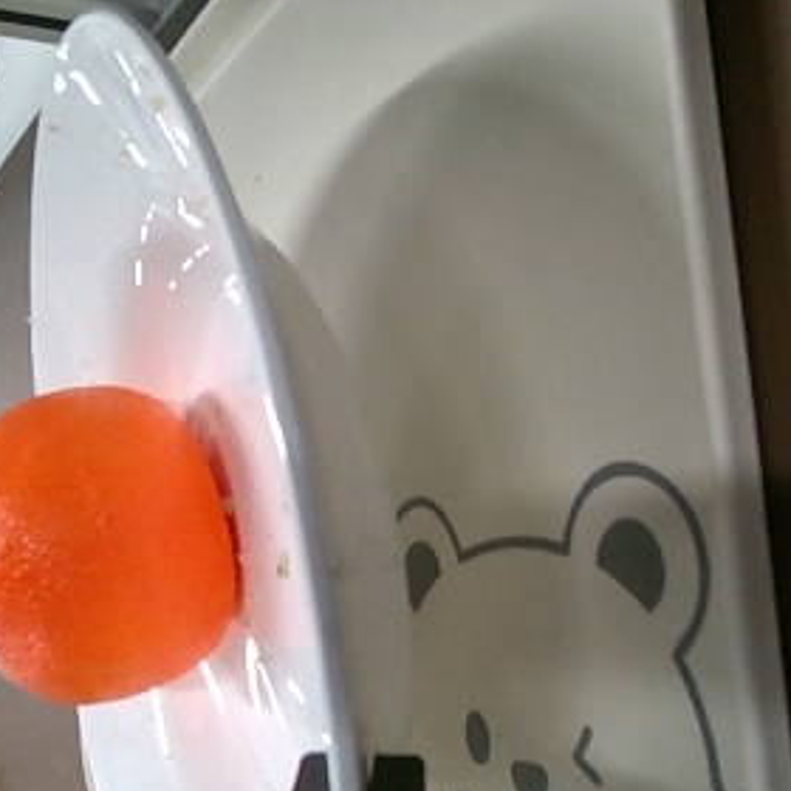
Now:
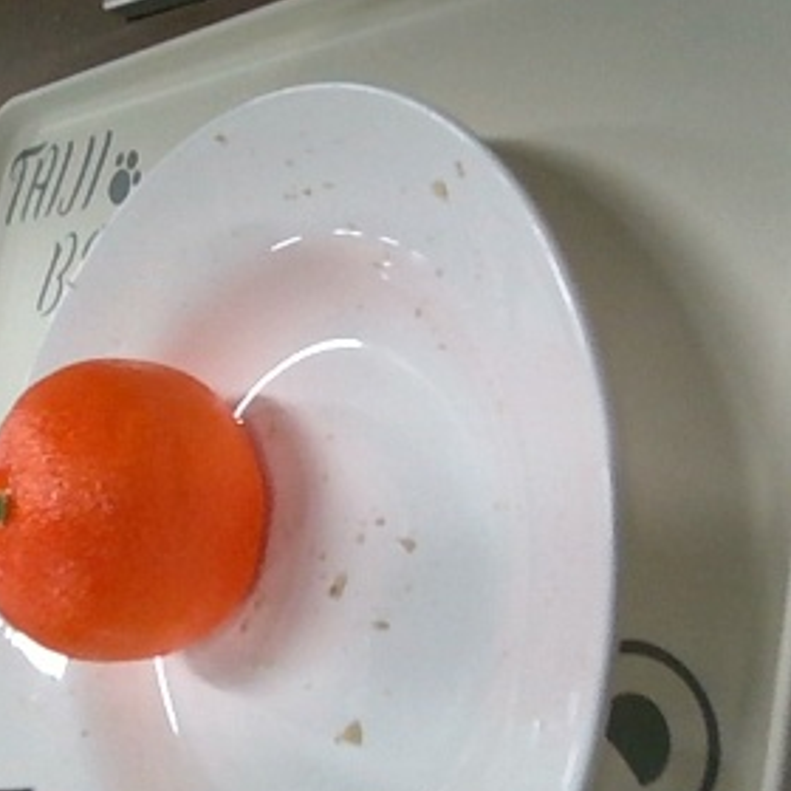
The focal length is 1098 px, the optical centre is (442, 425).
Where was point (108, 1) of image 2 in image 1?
hidden
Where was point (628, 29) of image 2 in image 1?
out of view
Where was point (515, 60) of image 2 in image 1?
out of view
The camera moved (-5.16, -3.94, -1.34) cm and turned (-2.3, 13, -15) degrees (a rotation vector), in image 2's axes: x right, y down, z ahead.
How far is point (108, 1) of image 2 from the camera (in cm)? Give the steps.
In image 1: hidden, so can't triangulate
Depth: about 38.5 cm
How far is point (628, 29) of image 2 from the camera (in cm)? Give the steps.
In image 1: out of view, so can't triangulate
Depth: about 23.0 cm
